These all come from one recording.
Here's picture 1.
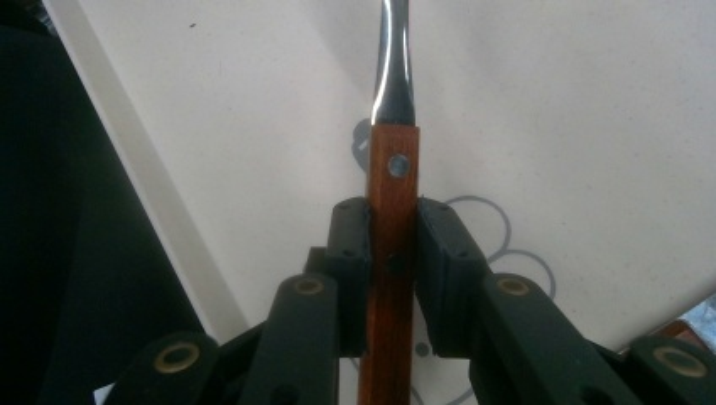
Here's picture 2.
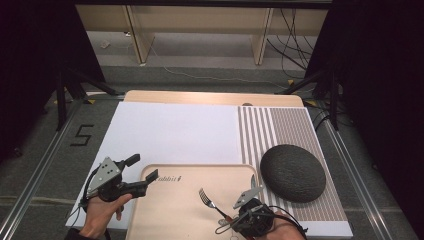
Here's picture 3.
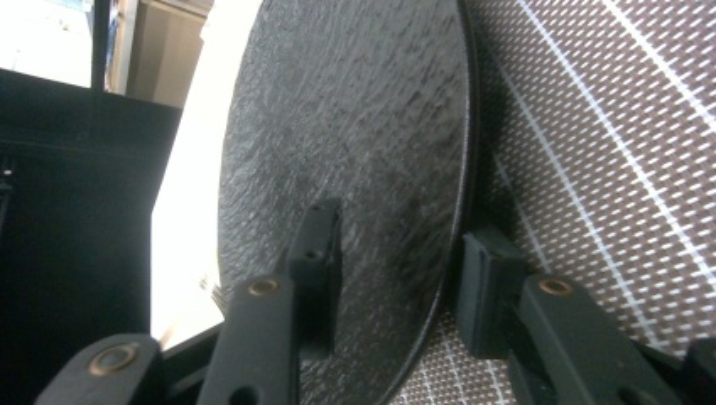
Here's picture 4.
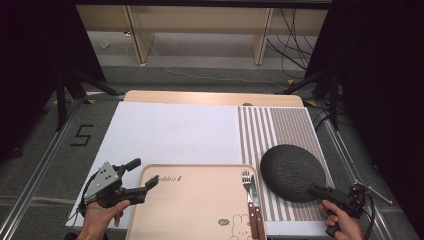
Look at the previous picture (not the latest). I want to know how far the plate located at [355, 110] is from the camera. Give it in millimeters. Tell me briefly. Looks like 132 millimeters.
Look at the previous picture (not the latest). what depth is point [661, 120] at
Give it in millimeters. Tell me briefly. Roughly 70 millimeters.
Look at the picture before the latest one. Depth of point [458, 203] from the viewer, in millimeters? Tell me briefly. 72 millimeters or so.
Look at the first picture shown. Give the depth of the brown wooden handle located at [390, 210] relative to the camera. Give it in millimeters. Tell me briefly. 92 millimeters, roughly.
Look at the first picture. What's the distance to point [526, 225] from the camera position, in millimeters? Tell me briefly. Looks like 124 millimeters.
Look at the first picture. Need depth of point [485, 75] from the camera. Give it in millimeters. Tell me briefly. Depth: 134 millimeters.
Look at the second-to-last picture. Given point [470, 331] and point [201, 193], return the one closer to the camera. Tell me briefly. point [470, 331]
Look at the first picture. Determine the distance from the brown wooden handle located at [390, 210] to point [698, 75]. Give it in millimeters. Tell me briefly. Best guess: 118 millimeters.
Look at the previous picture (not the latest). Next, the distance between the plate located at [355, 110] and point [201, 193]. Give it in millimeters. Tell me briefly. It comes to 326 millimeters.
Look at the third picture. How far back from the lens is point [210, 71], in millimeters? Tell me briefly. The camera is 408 millimeters from point [210, 71].
